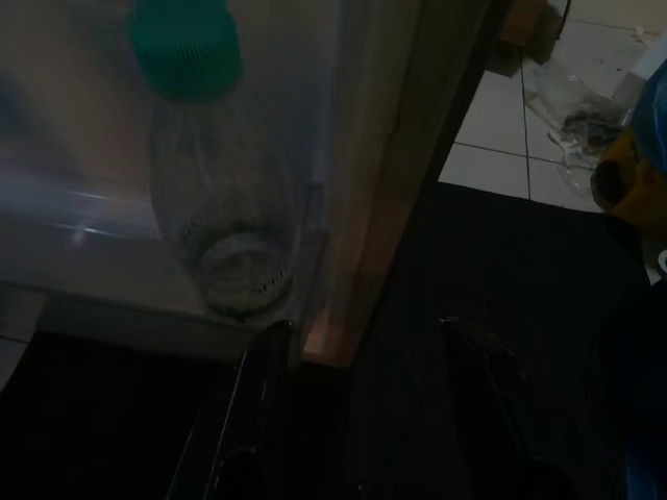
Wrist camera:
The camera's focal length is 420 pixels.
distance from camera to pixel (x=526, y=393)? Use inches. 3.0 inches.
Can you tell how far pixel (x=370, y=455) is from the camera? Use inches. 18.9 inches.
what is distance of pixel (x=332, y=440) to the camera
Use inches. 19.1 inches.
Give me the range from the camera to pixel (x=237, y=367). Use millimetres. 84 millimetres.
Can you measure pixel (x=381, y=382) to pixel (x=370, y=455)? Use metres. 0.083 metres.
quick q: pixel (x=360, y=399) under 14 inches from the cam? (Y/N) N.
